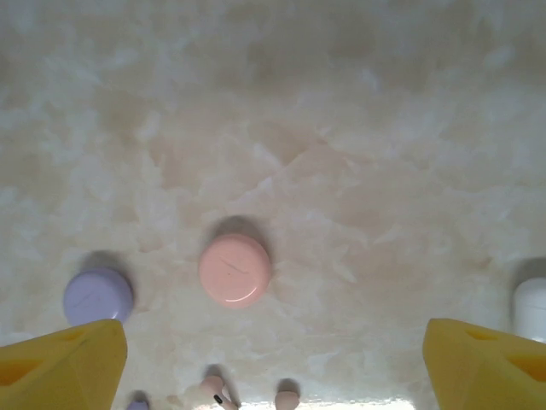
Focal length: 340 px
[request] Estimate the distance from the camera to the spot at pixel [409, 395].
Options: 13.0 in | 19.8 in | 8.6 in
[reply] 8.6 in
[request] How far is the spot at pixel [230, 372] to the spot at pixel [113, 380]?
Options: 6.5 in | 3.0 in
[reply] 6.5 in
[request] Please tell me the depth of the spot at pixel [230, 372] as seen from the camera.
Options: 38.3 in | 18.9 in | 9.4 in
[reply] 9.4 in
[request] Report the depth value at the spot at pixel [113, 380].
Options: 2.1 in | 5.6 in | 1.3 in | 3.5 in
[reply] 3.5 in
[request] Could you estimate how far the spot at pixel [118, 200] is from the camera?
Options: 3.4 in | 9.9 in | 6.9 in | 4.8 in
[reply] 9.9 in
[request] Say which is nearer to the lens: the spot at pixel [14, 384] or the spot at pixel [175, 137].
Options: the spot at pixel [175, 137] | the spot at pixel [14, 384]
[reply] the spot at pixel [14, 384]
